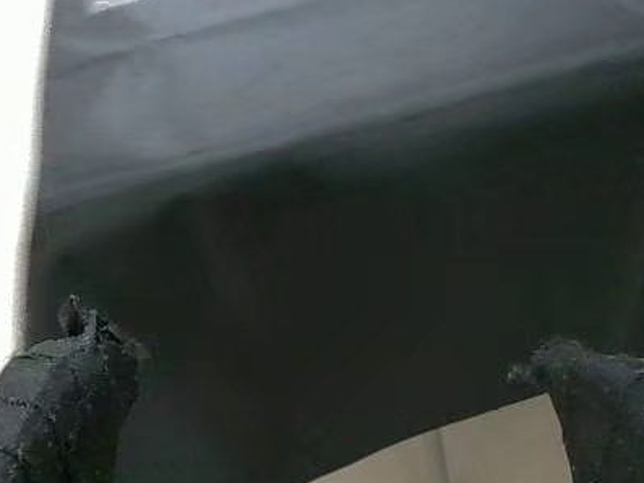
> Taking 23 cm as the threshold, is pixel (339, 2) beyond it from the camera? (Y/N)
Y
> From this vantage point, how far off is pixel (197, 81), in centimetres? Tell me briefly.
Around 31.5 cm.
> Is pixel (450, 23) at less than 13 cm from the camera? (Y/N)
N
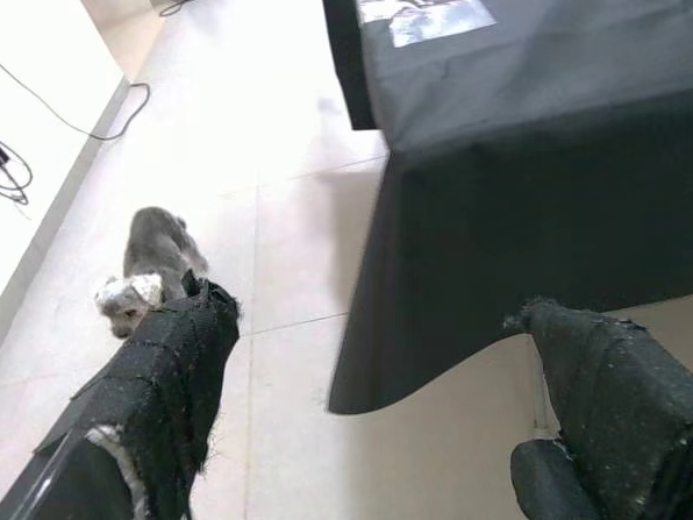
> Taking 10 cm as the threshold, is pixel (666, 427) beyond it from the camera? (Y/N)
N
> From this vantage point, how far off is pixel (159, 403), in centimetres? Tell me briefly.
Around 6.8 cm.
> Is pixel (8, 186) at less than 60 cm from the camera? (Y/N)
N
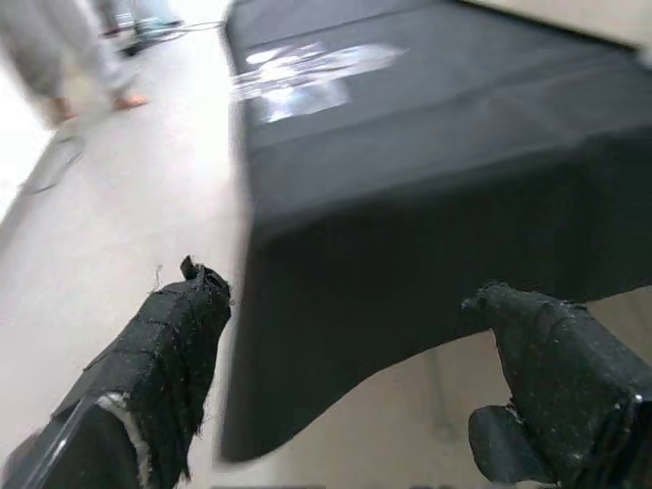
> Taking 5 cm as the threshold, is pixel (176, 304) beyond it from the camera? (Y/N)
Y
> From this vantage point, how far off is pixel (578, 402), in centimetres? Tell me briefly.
Around 6.9 cm.
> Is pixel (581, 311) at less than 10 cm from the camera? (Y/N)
Y
